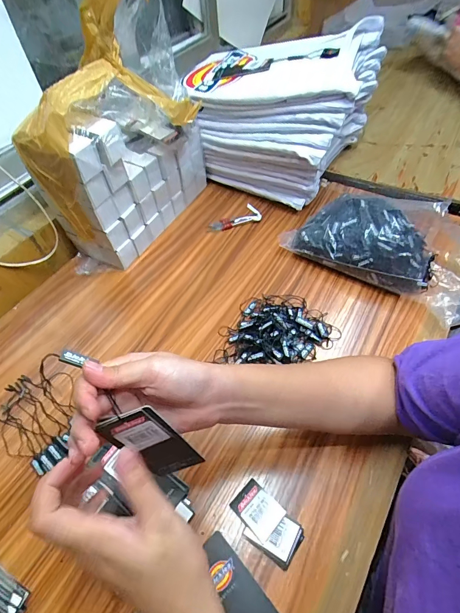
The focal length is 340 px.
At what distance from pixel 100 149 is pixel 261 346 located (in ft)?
1.14

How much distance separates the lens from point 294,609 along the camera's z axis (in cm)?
32.0

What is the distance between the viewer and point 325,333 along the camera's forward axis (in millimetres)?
491

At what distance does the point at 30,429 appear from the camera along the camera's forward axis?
0.44 m

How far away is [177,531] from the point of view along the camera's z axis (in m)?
0.22

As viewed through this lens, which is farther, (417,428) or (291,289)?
(291,289)

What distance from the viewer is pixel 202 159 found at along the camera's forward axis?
68.4 centimetres

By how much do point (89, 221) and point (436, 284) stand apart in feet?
1.81

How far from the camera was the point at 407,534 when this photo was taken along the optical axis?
25.4cm

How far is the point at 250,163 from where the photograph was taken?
626 millimetres

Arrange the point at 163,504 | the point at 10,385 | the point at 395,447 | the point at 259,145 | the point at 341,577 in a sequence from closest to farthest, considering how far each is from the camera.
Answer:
1. the point at 163,504
2. the point at 341,577
3. the point at 395,447
4. the point at 10,385
5. the point at 259,145

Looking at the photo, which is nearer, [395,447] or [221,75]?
[395,447]

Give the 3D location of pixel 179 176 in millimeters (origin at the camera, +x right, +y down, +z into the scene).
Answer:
(-94, -244, 637)

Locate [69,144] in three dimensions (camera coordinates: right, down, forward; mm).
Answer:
(-203, -205, 429)

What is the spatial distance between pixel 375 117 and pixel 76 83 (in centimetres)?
69.7

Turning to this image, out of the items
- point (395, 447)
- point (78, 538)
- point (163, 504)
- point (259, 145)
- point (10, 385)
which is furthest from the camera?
point (259, 145)

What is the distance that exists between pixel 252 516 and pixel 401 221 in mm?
436

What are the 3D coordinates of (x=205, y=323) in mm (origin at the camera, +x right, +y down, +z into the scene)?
(-38, 27, 522)

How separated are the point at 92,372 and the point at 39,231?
17.64 inches

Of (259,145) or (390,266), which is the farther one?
(259,145)

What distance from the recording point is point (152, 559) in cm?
20.4

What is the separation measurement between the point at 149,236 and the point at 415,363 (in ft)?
1.58

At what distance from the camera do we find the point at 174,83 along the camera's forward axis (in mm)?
544
